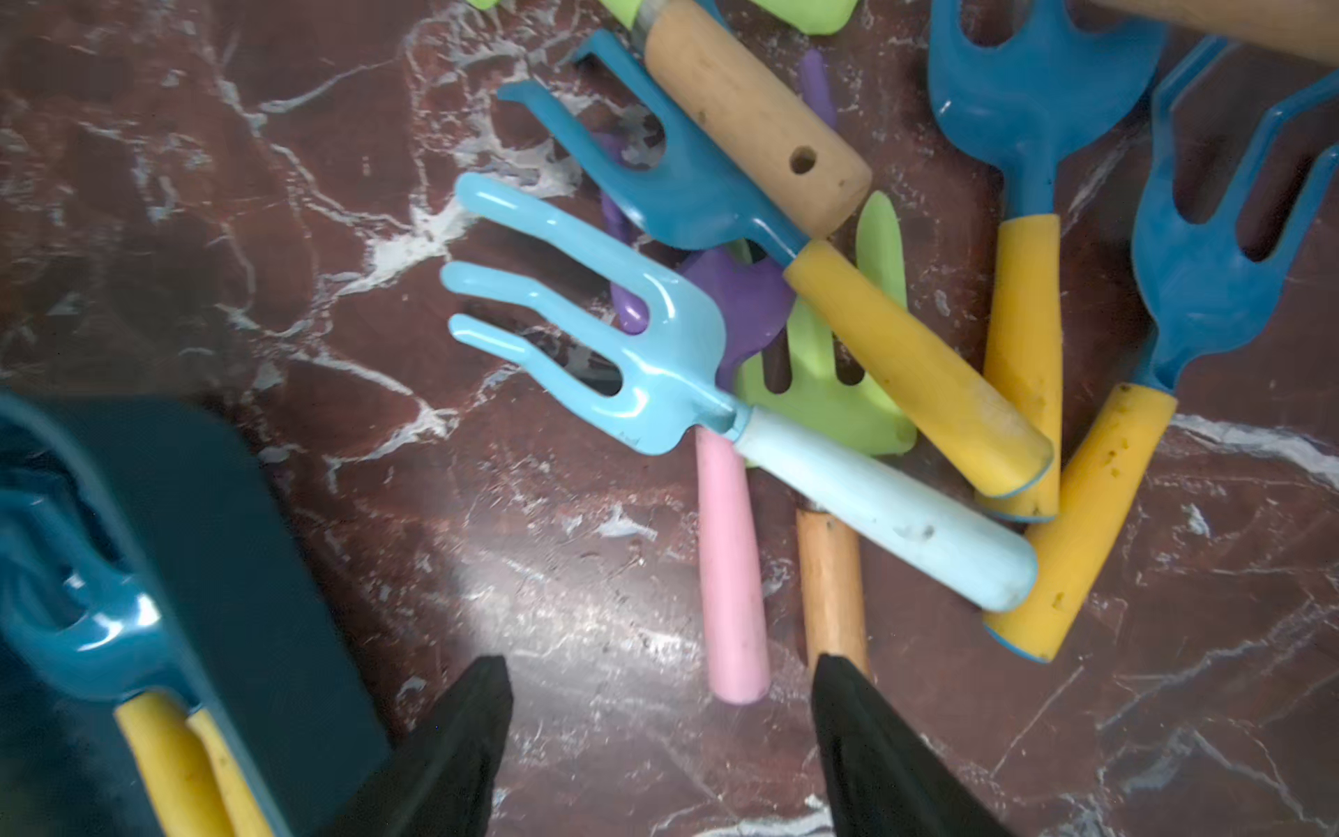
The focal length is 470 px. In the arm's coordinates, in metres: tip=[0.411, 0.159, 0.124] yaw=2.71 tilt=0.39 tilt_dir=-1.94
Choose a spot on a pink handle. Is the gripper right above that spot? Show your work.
Pink handle: pixel (727, 566)
Spot straight below the gripper: (666, 517)
Error right in the image ≈ 0.023 m
Error up in the image ≈ -0.010 m
Image right, in the arm's axes = (cos(yaw), sin(yaw)) = (cos(2.71), sin(2.71)) = (-0.908, 0.418)
Image up, in the arm's axes = (-sin(yaw), cos(yaw)) = (-0.418, -0.908)
Move = error right × image right + error up × image up = 0.023 × (-0.908, 0.418) + (-0.010) × (-0.418, -0.908) = (-0.017, 0.019) m
Target = tip + move = (0.411, 0.159) + (-0.017, 0.019) = (0.394, 0.178) m
Length of the move = √((-0.017)² + 0.019²) = 0.025 m
Lined up (within 0.02 m)? 0.025 ≥ 0.02, so no
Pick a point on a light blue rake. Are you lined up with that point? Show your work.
Light blue rake: pixel (667, 371)
Spot straight below the gripper: (666, 517)
Error right in the image ≈ 0.001 m
Error up in the image ≈ 0.059 m
Image right, in the arm's axes = (cos(yaw), sin(yaw)) = (cos(2.71), sin(2.71)) = (-0.908, 0.418)
Image up, in the arm's axes = (-sin(yaw), cos(yaw)) = (-0.418, -0.908)
Move = error right × image right + error up × image up = 0.001 × (-0.908, 0.418) + 0.059 × (-0.418, -0.908) = (-0.026, -0.053) m
Target = tip + move = (0.411, 0.159) + (-0.026, -0.053) = (0.385, 0.106) m
Length of the move = √((-0.026)² + (-0.053)²) = 0.059 m
Lined up (within 0.02 m)? 0.059 ≥ 0.02, so no
